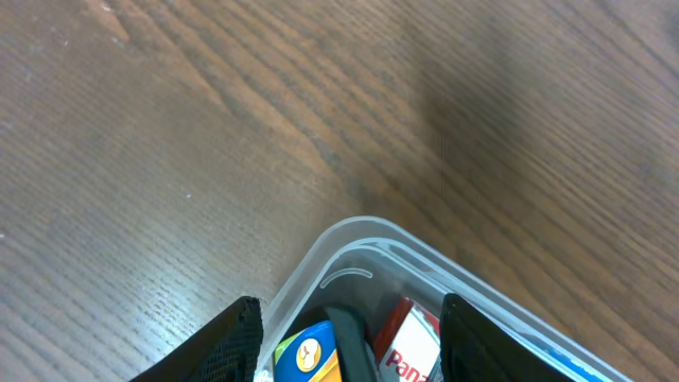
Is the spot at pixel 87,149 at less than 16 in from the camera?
Yes

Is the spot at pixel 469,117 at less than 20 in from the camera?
Yes

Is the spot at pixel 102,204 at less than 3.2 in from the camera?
No

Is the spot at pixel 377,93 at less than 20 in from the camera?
Yes

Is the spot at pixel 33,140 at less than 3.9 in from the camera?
No

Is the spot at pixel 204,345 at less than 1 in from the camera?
No

